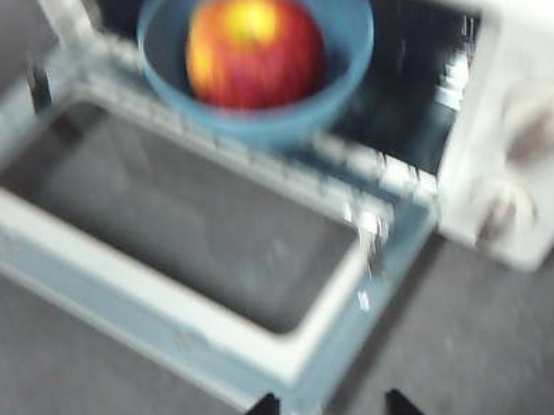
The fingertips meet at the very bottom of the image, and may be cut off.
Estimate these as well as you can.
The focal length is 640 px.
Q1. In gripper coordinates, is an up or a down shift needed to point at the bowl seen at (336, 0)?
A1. up

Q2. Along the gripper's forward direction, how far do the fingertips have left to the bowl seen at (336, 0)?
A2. approximately 23.8 cm

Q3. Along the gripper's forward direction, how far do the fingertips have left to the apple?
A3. approximately 24.2 cm

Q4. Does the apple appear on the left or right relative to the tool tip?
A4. left

